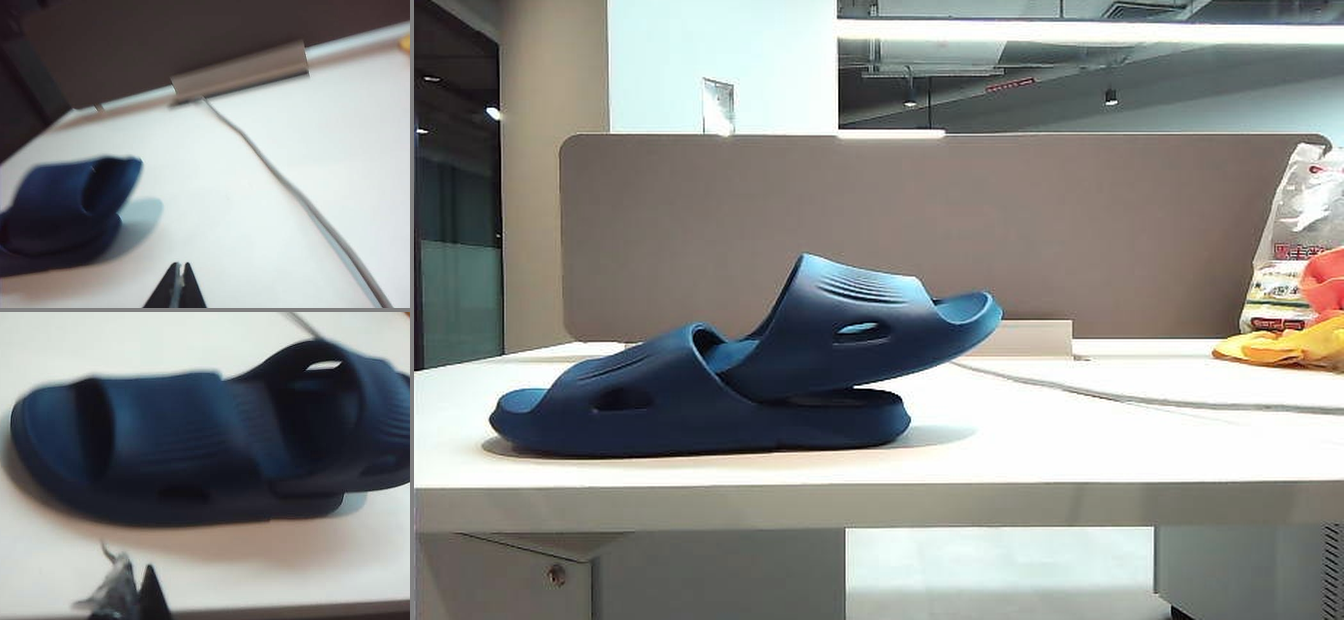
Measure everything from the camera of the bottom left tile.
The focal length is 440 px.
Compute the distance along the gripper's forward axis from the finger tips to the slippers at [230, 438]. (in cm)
To be level with the slippers at [230, 438], the gripper must still advance 17.8 centimetres.
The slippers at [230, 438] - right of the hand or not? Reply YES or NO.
YES.
